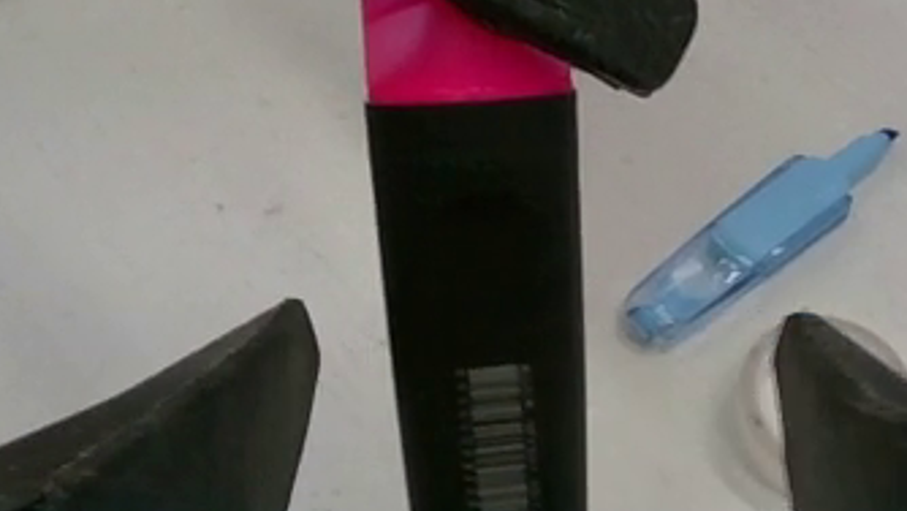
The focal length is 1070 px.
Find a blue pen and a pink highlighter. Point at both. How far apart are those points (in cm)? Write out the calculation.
Blue pen: at (799, 202), depth ≈ 34.1 cm
Pink highlighter: at (473, 150), depth ≈ 12.9 cm
Gap in the image plane ≈ 8.2 cm
Depth gap = 34.1 - 12.9 = 21.2 cm
Straight-line distance = √(gap in the image plane² + depth gap²) = √(8.2² + 21.2²) = 22.7 cm
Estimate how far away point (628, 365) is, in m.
0.326
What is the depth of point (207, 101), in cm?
39.1
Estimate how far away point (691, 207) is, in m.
0.357
